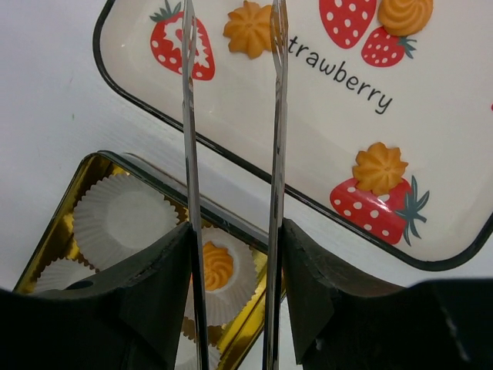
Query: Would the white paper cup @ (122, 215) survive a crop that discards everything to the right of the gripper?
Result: Yes.
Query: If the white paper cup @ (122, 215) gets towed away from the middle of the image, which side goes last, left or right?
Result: Right.
